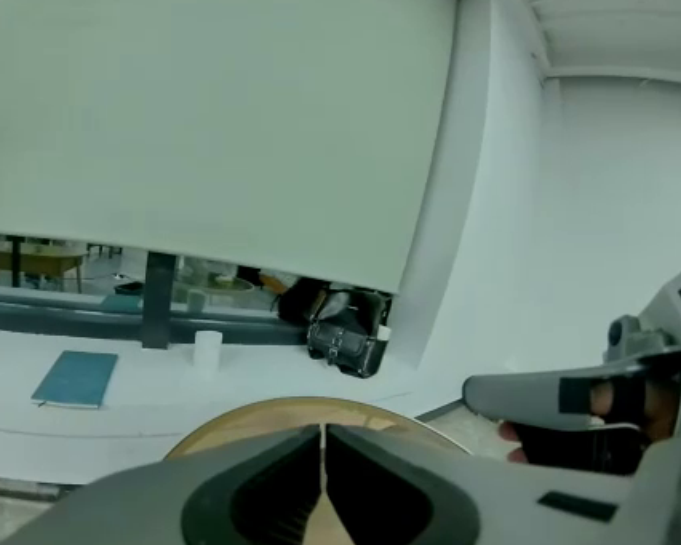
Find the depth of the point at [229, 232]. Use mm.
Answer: 602 mm
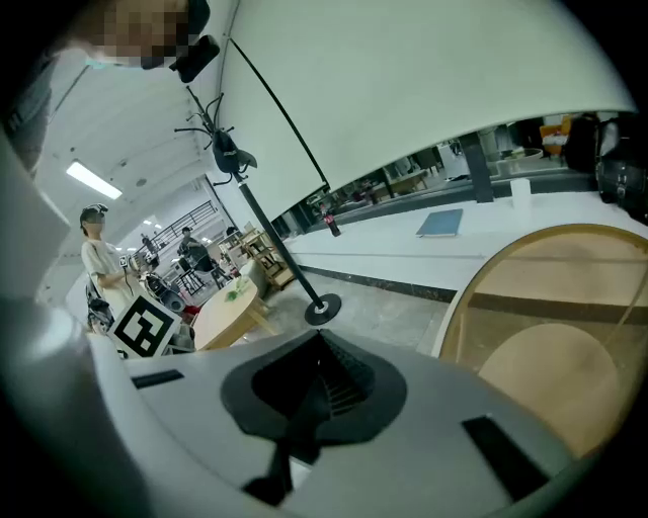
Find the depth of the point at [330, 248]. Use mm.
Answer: 1108 mm
